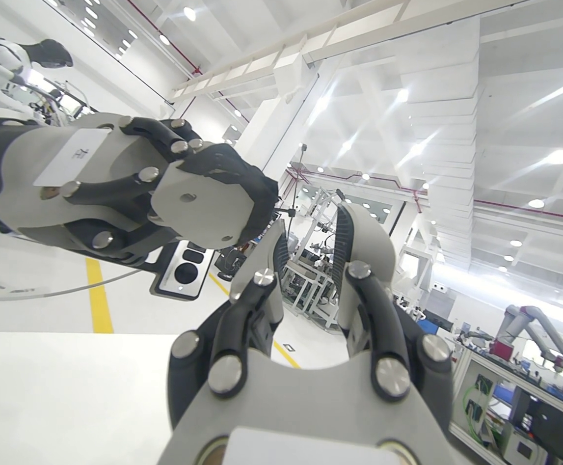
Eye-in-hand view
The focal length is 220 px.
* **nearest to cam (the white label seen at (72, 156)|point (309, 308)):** white label seen at (72, 156)
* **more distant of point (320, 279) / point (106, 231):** point (320, 279)
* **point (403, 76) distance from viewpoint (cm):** 305
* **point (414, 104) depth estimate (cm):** 330
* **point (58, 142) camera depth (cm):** 14
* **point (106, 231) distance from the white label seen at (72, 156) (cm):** 5
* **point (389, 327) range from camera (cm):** 7
